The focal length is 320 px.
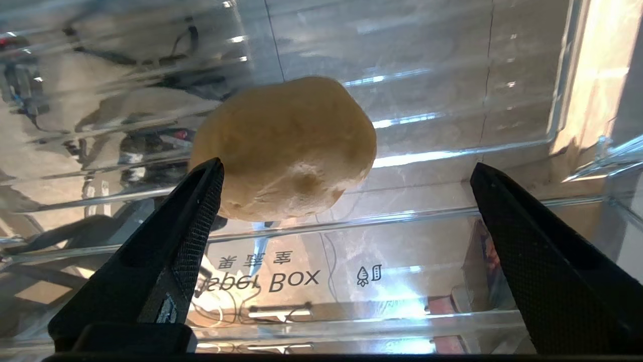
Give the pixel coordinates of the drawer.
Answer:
[502, 130]

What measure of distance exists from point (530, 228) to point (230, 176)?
0.332ft

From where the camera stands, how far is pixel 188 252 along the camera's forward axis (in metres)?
0.083

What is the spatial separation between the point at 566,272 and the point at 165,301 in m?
0.090

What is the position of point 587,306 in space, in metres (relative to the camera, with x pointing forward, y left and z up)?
(0.067, -0.055, -0.026)

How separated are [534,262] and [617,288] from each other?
1.8 cm

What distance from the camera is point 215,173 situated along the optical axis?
0.359ft

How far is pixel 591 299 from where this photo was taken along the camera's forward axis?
66 millimetres

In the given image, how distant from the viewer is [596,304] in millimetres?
65

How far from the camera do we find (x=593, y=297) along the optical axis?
6.5 centimetres

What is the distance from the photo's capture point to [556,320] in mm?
76

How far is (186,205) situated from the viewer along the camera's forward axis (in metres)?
0.089

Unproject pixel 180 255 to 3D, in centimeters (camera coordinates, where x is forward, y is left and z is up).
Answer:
(7.7, 3.4, -1.7)

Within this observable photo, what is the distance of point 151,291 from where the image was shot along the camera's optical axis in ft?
0.210
